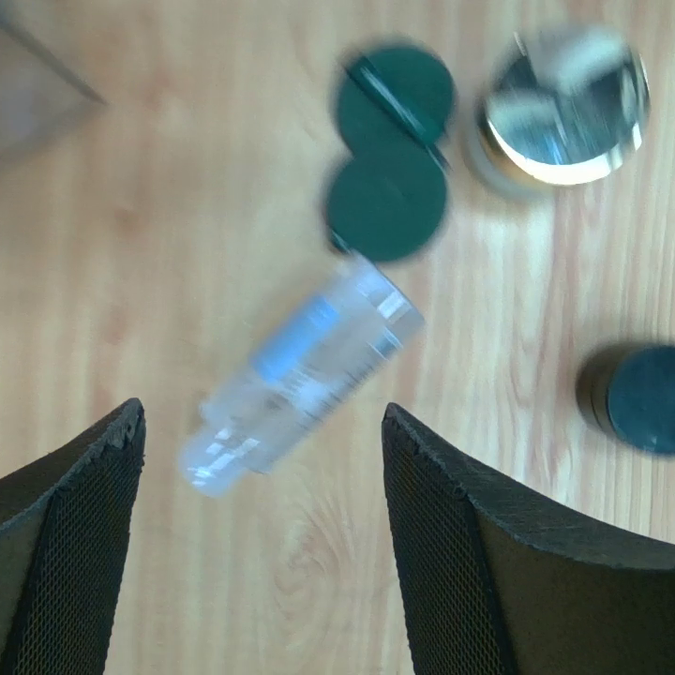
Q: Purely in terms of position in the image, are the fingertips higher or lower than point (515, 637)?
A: Higher.
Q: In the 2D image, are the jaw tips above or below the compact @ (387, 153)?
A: Below.
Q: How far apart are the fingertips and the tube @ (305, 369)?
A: 9.4 centimeters.
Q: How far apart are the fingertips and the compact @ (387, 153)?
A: 15.7 centimeters.
